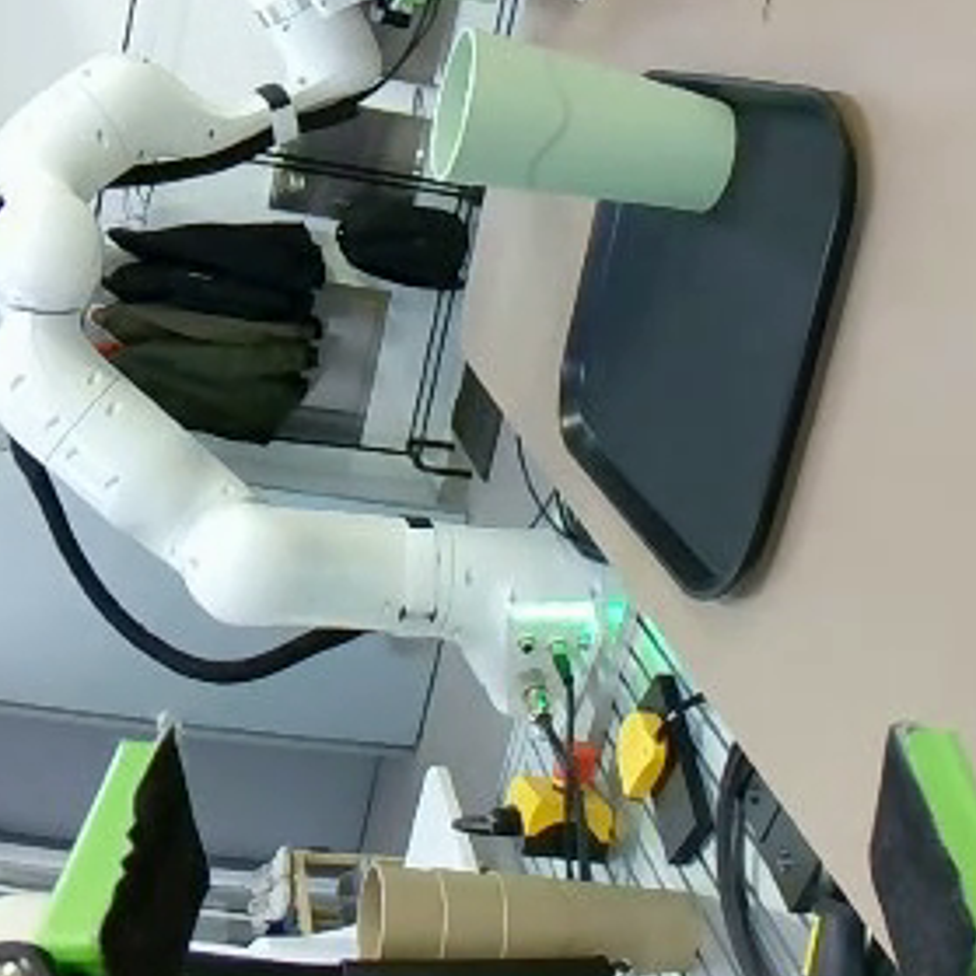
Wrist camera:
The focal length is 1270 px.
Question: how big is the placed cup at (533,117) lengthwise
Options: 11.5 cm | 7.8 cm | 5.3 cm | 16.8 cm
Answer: 16.8 cm

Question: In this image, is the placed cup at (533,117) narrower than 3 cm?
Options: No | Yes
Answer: No

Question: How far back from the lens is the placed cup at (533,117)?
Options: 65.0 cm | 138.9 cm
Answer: 65.0 cm

